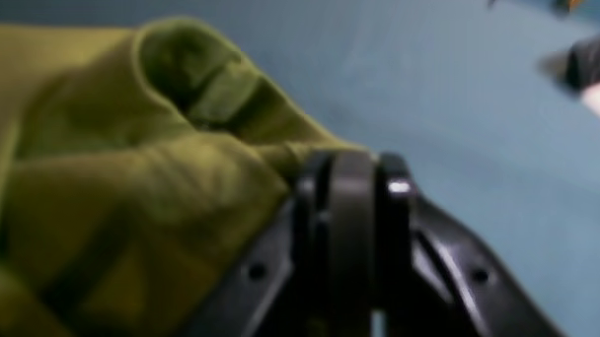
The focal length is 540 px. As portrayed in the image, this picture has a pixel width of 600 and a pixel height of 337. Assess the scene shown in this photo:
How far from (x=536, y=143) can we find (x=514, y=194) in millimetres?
55

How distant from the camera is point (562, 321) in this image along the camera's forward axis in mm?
314

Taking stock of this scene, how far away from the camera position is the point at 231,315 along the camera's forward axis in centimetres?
7.3

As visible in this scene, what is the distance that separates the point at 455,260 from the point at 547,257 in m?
0.298

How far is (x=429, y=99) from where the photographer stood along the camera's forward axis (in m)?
0.404

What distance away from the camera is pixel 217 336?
2.73 inches

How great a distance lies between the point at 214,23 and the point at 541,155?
0.259 m

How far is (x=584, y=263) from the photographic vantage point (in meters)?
0.339

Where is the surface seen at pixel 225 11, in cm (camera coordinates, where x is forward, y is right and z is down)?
(42.3, -5.3, -11.5)

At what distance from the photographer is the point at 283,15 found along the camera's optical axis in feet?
1.411

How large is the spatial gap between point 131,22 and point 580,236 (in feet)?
1.136

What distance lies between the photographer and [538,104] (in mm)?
415

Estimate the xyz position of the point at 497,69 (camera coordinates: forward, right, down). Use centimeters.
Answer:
(43.2, 16.2, -8.1)

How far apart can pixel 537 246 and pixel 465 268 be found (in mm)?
299

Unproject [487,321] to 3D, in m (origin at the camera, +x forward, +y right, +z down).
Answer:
(0.067, 0.025, 0.020)

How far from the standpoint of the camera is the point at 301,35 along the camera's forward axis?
0.420 metres

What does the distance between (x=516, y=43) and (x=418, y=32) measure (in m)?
0.088

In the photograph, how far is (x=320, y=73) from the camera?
40.3 cm
